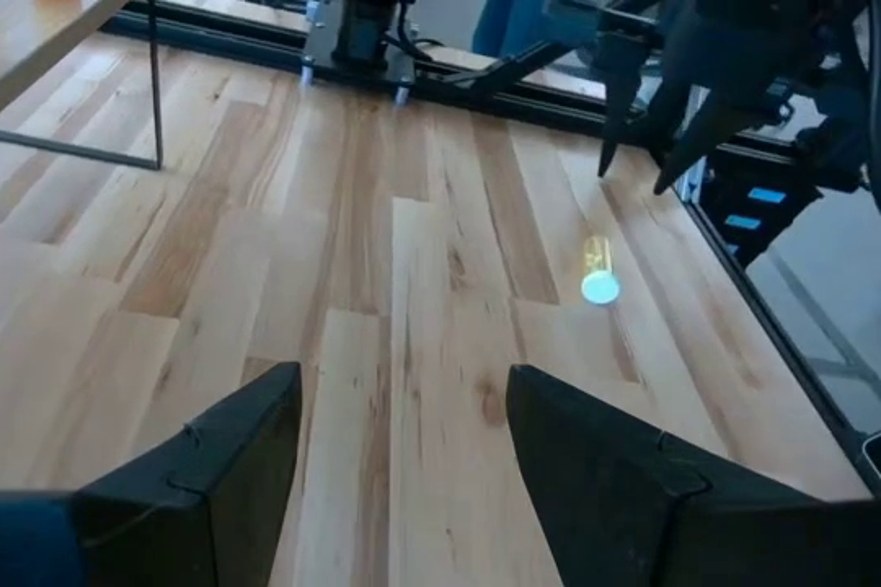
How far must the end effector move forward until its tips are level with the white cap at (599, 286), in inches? That'd be 12.3 in.
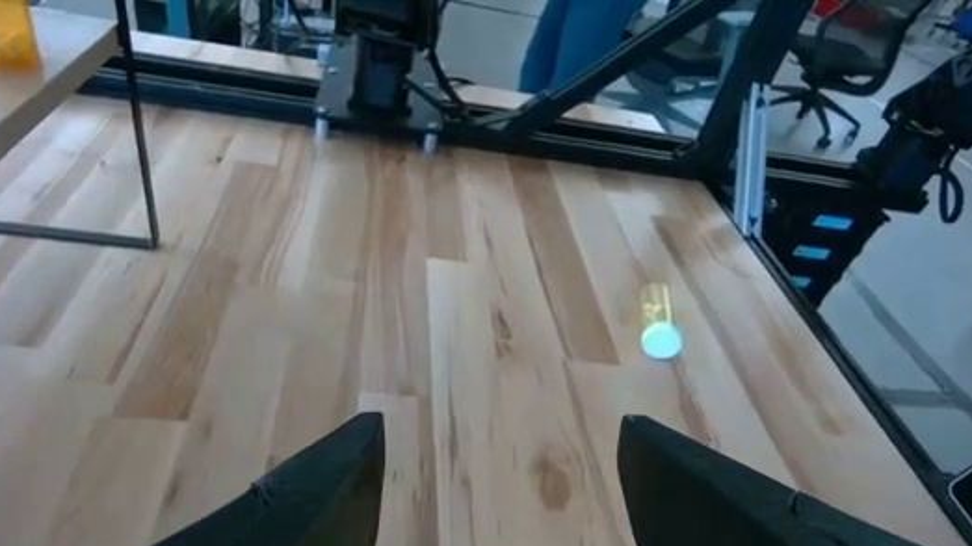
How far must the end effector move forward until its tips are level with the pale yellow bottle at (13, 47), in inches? That'd be 7.6 in.
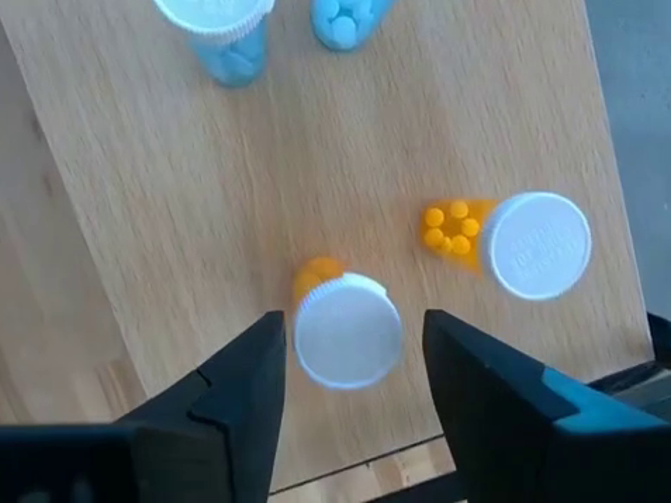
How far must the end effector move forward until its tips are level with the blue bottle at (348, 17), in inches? That'd be 2.6 in.
